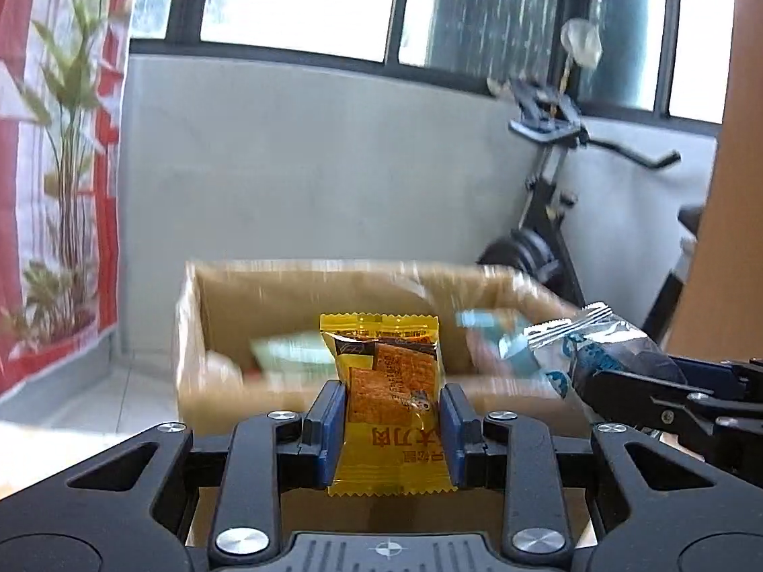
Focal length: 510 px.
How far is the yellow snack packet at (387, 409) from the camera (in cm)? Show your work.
Actual size ≈ 5.5 cm
Edge pixels: (383, 315), (391, 494)
Size in pixels = √((391 − 383)² + (494 − 315)²) = 179 px
Distance from the camera = focal length × actual size / size in pixels = 510 × 5.5 / 179 = 15.7 cm
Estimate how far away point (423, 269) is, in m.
0.441
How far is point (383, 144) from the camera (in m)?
1.629
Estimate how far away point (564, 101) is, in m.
1.478
